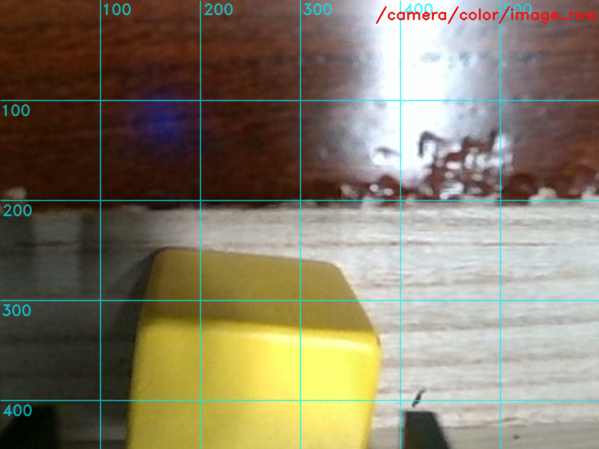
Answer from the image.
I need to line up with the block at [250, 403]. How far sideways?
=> 0.4 centimetres to the right
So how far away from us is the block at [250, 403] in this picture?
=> 13.8 centimetres
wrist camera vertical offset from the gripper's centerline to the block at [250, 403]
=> 1.9 centimetres up
